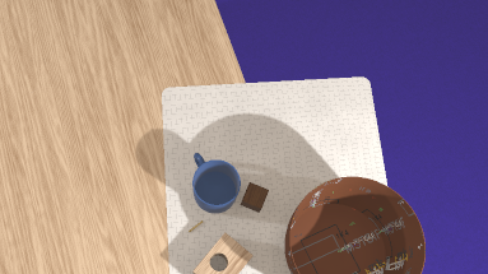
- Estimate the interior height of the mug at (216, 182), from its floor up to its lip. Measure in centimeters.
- 6.4 centimetres
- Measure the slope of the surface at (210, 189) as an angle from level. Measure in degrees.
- 0°
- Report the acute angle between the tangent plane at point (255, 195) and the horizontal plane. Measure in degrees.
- 0°
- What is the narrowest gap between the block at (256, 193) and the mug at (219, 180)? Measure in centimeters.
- 1.0 centimetres
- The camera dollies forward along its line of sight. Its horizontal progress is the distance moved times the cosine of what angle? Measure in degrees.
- 70°
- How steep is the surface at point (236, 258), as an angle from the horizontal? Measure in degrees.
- 0°
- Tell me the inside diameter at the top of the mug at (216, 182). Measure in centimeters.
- 7.7 centimetres
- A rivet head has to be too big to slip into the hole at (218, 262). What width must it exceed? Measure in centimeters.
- 3.1 centimetres
